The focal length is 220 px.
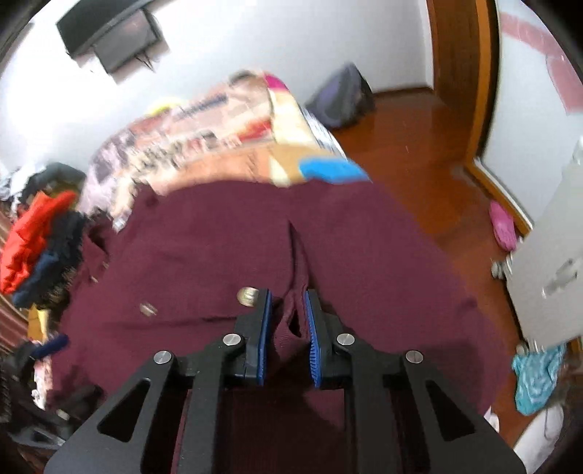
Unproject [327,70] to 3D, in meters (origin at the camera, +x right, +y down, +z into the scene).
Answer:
(0.293, -1.170, 1.190)

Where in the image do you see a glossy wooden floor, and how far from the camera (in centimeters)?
[418,153], 96.1 centimeters

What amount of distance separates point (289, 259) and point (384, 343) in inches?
3.33

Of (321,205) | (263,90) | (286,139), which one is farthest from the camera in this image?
(263,90)

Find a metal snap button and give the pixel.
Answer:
(247, 295)

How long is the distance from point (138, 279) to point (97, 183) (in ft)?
2.093

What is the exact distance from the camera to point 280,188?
225mm

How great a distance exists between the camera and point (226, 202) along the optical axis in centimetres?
21.6

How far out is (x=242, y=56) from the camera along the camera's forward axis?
3.327 ft

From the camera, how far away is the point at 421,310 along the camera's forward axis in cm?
12.4

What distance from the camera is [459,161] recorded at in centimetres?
86.1

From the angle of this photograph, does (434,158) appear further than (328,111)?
No

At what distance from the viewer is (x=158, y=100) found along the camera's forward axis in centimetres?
107.3

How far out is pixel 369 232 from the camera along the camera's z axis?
0.172m

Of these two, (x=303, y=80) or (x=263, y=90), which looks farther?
(x=303, y=80)

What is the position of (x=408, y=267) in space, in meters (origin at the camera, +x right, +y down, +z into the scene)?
(0.093, 0.019, 0.149)

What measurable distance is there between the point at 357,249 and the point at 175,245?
15.0 cm

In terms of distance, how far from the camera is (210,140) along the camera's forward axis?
0.510 meters

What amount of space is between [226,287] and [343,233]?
9.7 centimetres
